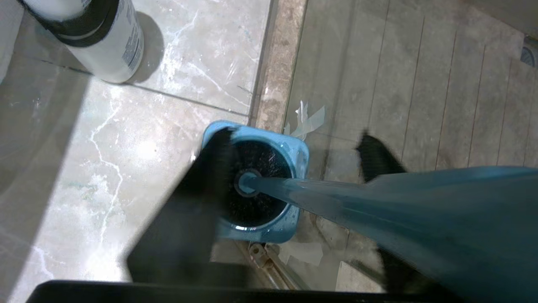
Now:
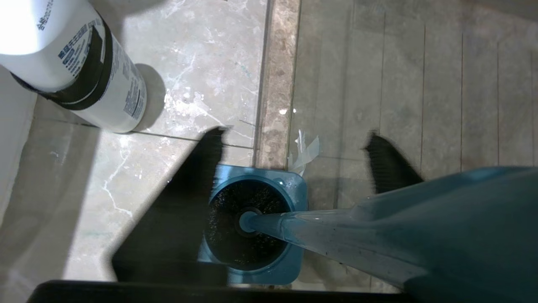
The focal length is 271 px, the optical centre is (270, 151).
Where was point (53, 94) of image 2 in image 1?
[56, 23]
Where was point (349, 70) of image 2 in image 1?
[350, 50]
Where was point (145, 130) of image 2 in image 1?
[139, 83]
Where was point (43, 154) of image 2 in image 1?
[24, 95]
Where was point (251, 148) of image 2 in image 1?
[246, 115]
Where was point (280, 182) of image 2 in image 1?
[285, 146]
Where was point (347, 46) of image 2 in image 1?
[351, 26]
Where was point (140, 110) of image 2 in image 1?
[136, 61]
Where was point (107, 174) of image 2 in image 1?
[95, 125]
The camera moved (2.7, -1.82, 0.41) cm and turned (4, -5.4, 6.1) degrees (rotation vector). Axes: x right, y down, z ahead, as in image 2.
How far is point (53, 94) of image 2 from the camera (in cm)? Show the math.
Same point in image 1: (56, 23)
Lens distortion: small
With the camera's turn undone = (56, 23) rotated by (-4, 5.4, -6.1) degrees = (89, 73)
Shift in x = 89 − 53 = 36 px
Pixels from centre = 89 − 270 = -181 px
Depth = (focal length × move right − pixels from centre × move ahead) ÷ shift = (271 × 2.7 − (-181) × 0.41) ÷ 36 = (731.7 − (-74.21)) ÷ 36 = 805.91 ÷ 36 = 22.4 cm
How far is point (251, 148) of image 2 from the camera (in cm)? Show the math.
Same point in image 1: (246, 115)
Lens distortion: small
With the camera's turn undone = (246, 115) rotated by (-4, 5.4, -6.1) degrees = (269, 136)
Shift in x = 269 − 251 = 18 px
Pixels from centre = 269 − 270 = -1 px
Depth = (focal length × move right − pixels from centre × move ahead) ÷ shift = (271 × 2.7 − (-1) × 0.41) ÷ 18 = (731.7 − (-0.41)) ÷ 18 = 732.11 ÷ 18 = 40.7 cm
